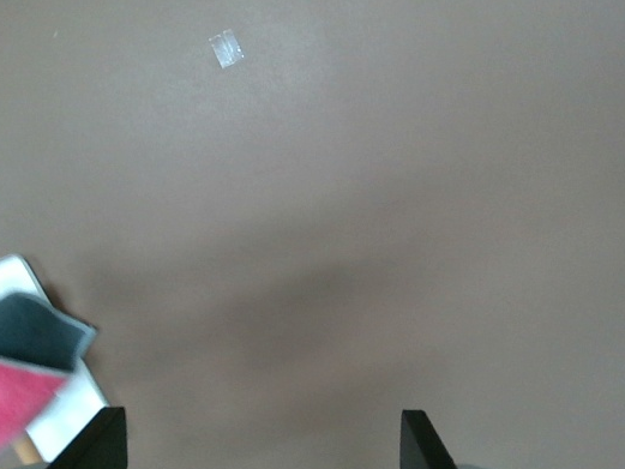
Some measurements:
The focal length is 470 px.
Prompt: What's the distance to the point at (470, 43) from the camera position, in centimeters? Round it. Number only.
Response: 48

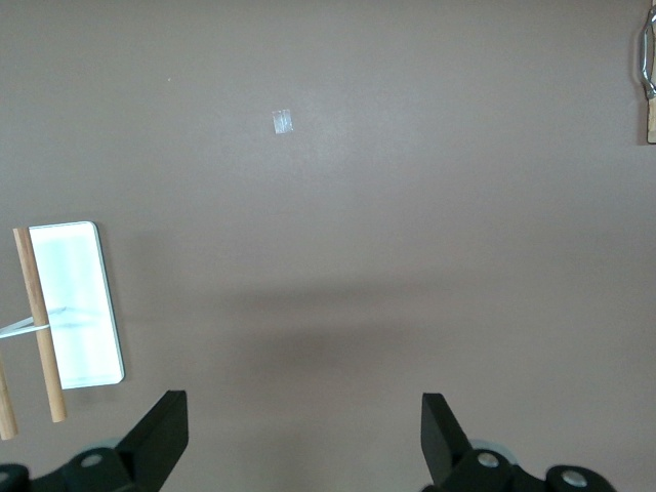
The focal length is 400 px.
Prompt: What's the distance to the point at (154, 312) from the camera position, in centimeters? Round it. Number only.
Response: 58

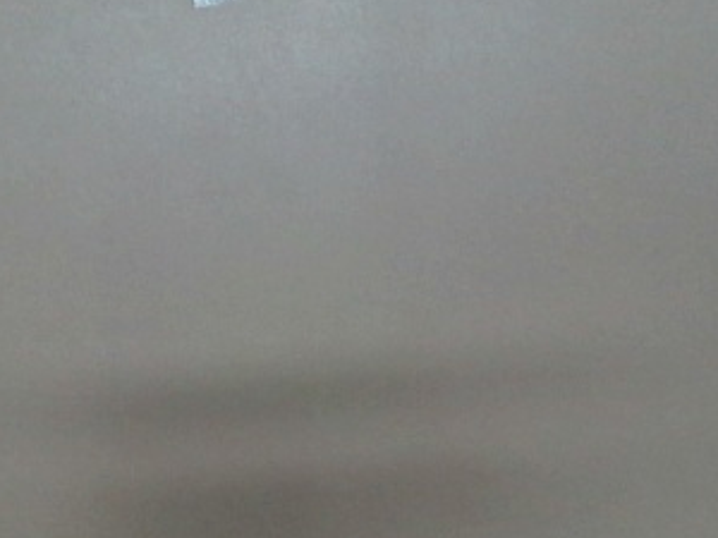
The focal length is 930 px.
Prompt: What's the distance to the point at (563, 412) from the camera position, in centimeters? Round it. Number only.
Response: 59

